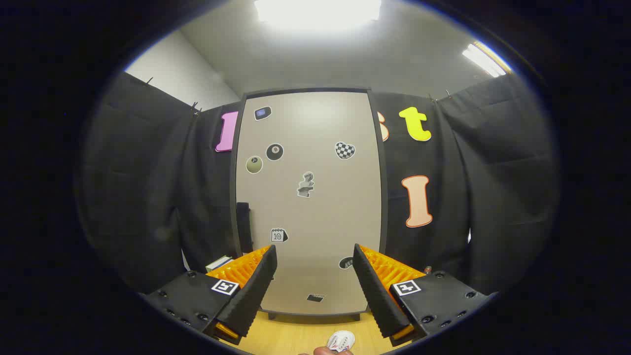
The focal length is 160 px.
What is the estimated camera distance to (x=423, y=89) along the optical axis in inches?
60.53

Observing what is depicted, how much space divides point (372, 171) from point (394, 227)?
1.604ft

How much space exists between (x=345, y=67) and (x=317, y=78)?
1.410 ft

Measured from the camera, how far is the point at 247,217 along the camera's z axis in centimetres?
32.9

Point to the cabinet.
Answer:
(309,197)

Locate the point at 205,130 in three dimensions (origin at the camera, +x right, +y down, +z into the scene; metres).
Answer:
(-0.651, -0.348, 0.710)

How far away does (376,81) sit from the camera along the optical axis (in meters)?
1.650

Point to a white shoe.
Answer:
(340, 340)

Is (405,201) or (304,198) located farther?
(405,201)

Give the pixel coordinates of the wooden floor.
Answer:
(291,335)

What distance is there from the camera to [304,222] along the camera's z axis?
336 millimetres

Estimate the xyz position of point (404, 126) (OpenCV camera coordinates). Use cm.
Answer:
(44.9, -34.6, 72.3)

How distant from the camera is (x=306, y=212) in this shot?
1.110 ft

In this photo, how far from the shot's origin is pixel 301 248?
0.330 metres

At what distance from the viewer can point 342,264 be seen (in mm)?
324

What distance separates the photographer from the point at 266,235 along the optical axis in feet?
1.091

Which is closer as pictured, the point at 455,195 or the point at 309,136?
the point at 309,136

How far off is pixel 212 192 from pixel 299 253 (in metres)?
0.614

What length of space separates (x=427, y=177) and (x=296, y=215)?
692 millimetres

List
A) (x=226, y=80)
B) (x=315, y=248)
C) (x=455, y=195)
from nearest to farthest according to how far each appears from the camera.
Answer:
1. (x=315, y=248)
2. (x=455, y=195)
3. (x=226, y=80)
